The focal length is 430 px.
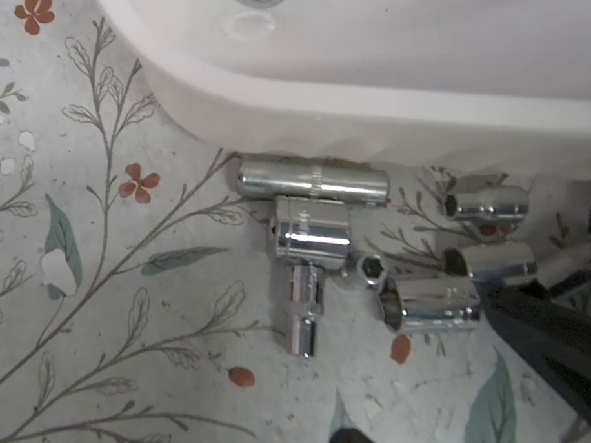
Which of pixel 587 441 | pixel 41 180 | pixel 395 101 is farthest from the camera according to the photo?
pixel 587 441

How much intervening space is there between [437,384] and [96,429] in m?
0.105

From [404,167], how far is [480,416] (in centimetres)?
7.2

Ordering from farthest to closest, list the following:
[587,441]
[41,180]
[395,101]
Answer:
[587,441] > [41,180] > [395,101]

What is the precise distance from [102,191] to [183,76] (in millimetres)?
71

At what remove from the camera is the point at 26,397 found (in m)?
0.124

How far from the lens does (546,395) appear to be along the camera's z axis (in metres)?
0.160

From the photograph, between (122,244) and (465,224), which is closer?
(122,244)

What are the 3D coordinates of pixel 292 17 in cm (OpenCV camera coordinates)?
(-0.2, -6.7, 16.0)

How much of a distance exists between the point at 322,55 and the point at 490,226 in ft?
0.241

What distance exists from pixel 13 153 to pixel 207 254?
79 mm

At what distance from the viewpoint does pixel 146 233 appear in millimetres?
141

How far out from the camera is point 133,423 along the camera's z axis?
0.131 meters

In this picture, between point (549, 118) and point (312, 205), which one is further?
point (312, 205)

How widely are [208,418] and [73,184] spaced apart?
0.282ft

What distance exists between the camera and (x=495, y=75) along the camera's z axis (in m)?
0.171

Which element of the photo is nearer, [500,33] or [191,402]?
[191,402]

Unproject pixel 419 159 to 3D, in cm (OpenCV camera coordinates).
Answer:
(3.3, -1.7, 14.7)

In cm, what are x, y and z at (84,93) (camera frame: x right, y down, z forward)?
(-7.6, -4.4, 14.4)

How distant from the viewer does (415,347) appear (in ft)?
0.504

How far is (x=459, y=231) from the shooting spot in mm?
164

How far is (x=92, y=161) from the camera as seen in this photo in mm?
141

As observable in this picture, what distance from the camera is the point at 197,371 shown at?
0.454ft
